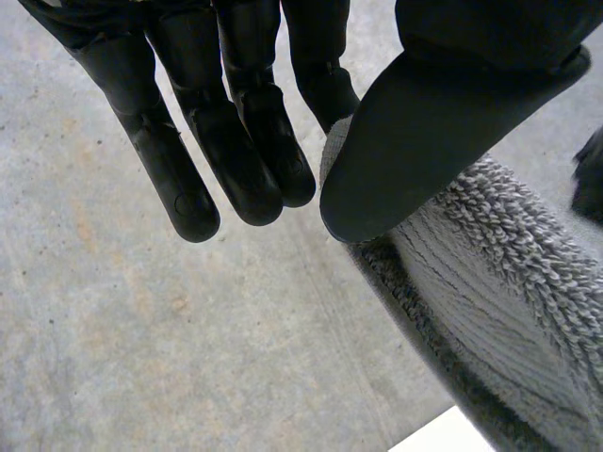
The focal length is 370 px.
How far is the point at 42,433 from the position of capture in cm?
57.6

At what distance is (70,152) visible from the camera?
66.4cm

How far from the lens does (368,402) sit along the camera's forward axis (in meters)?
0.70

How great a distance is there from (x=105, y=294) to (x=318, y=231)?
405 millimetres

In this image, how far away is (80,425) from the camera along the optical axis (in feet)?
1.93

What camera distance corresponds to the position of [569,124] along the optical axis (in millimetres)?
981

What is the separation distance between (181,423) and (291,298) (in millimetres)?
283

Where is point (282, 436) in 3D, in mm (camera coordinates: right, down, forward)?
(-36, 370, 656)

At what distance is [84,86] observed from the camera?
691 millimetres

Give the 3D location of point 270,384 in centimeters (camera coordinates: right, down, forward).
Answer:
(-5.7, 28.3, 66.9)

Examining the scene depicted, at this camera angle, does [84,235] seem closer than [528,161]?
Yes

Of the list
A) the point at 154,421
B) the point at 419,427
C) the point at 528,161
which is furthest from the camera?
the point at 528,161

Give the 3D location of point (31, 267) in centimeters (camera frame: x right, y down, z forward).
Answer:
(-45.5, 6.5, 61.6)

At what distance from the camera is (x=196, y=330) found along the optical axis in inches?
25.91

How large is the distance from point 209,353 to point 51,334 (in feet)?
0.85

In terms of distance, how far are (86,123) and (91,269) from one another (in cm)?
27.2

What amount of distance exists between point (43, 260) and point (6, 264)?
5.5cm

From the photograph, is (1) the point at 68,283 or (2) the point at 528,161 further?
(2) the point at 528,161

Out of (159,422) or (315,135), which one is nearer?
(159,422)

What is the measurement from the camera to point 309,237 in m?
0.74

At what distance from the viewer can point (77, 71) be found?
0.69m

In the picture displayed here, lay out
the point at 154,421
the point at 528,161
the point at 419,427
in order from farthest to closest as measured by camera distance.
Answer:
the point at 528,161 → the point at 419,427 → the point at 154,421

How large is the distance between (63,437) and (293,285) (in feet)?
1.46
